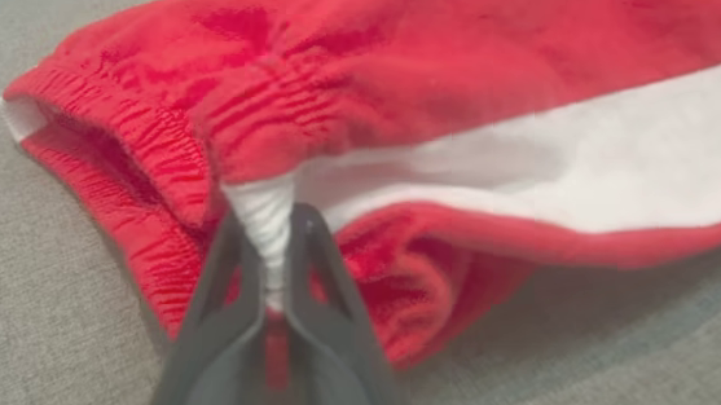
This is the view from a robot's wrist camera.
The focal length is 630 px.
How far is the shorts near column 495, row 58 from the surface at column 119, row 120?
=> 3.9 in.
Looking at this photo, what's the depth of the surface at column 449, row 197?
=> 4.7 in.
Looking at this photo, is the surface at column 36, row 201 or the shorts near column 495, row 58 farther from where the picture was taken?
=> The surface at column 36, row 201.
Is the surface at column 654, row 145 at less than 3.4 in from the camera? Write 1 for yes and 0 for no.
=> 0
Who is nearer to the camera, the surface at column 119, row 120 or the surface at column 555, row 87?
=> The surface at column 555, row 87.
